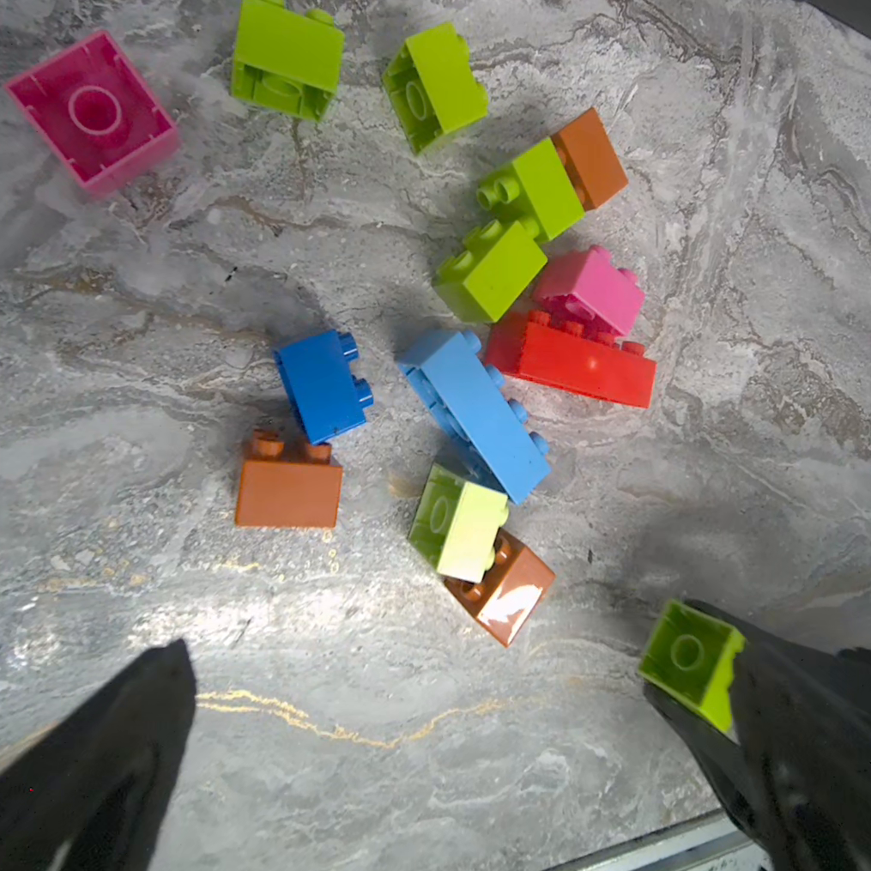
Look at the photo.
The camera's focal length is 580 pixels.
Counting everything to the gripper's right as seen by the camera, is the orange brick at (293, 475) one of the things counted?
(A) no (B) yes
A
Counting pixel rows from the top of the image, which of the lime green brick at (287, 50) or the orange brick at (293, 475) has the lower row index?
(A) the lime green brick (B) the orange brick
A
